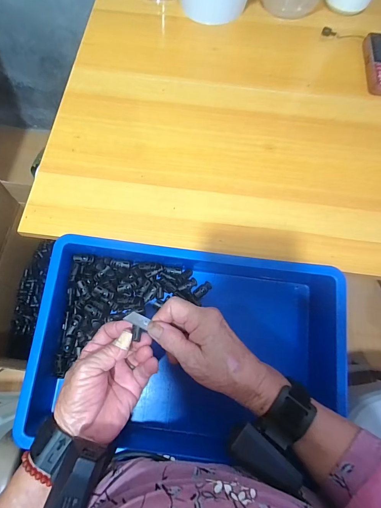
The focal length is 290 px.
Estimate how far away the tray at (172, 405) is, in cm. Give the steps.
Endpoints: (26, 360), (348, 386)
Physical size ≈ 41.7 cm
Apparent size = √((348 − 26)² + (386 − 360)²) = 323 px
Depth = focal length × physical size ÷ apparent size = 290 × 41.7 ÷ 323 = 37.4 cm
